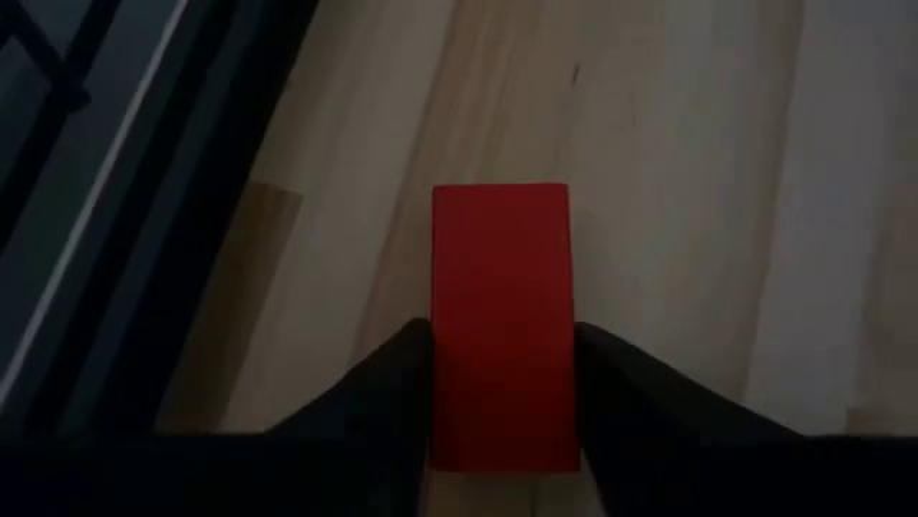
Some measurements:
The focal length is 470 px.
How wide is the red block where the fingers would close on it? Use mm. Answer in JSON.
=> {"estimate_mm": 28}
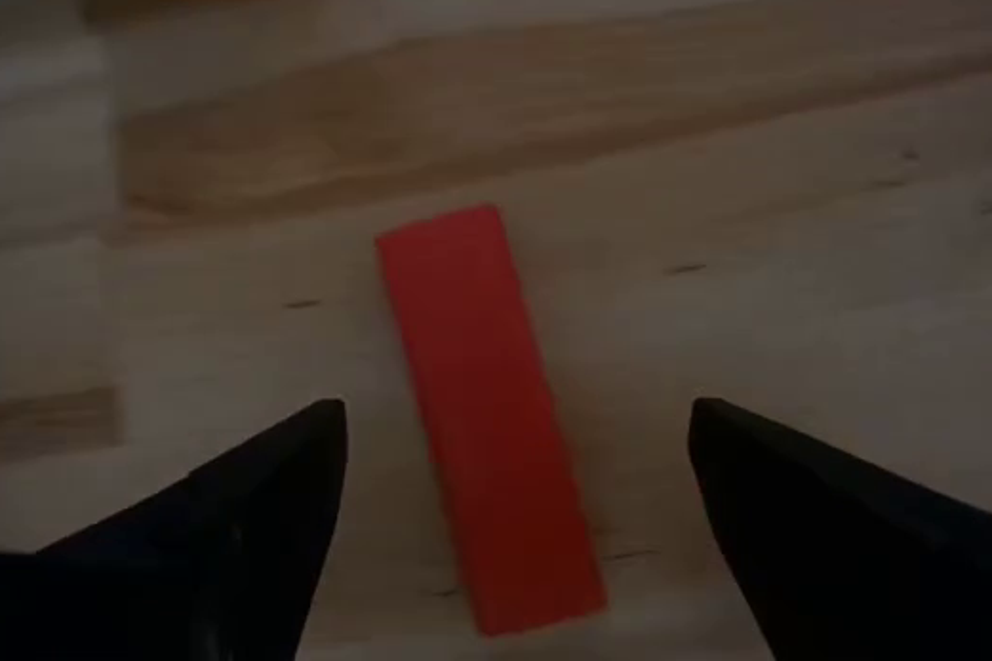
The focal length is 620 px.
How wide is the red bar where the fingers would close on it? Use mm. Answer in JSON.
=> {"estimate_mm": 25}
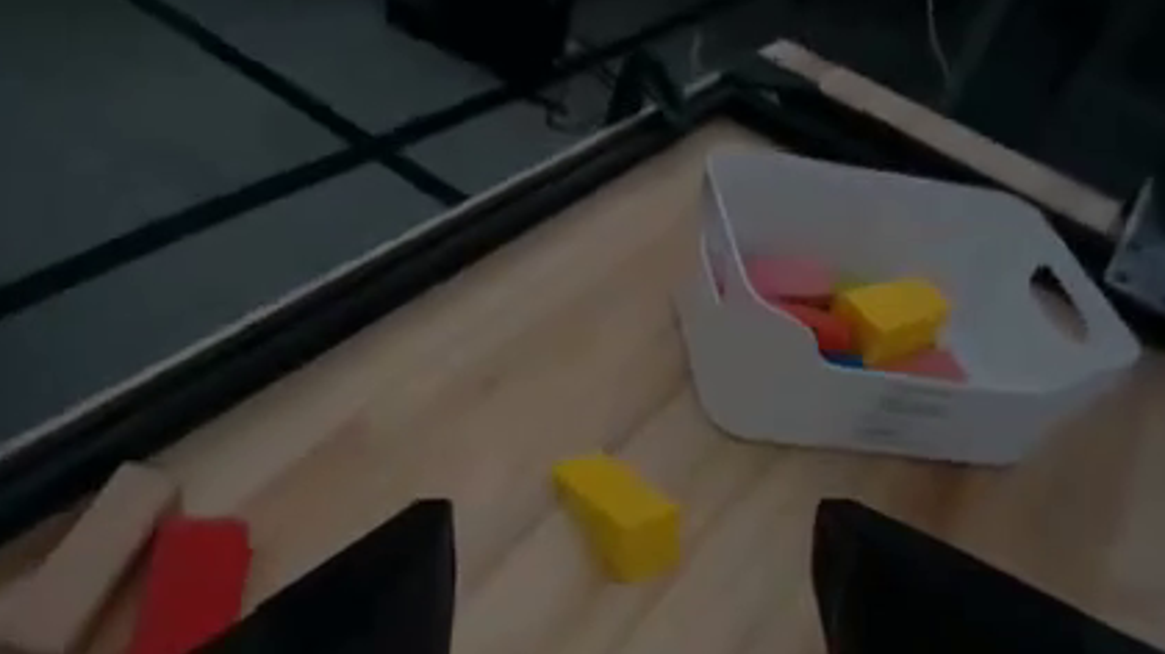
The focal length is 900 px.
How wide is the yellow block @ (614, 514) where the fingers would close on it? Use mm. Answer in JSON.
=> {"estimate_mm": 36}
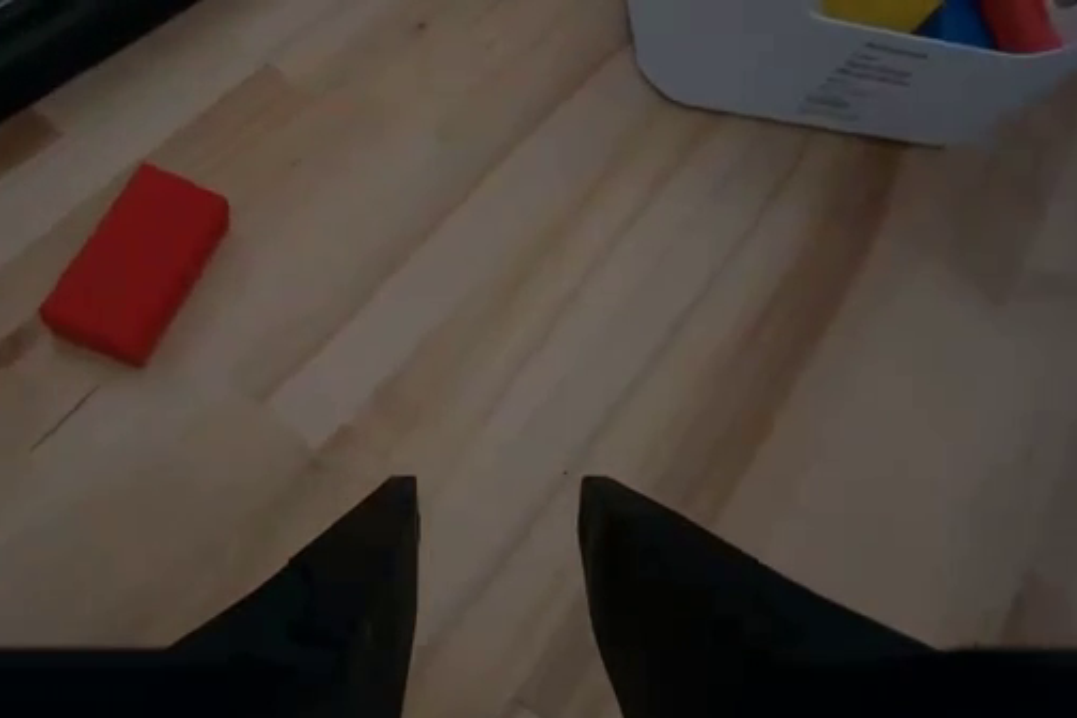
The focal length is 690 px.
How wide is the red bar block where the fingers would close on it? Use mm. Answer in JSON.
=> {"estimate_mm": 33}
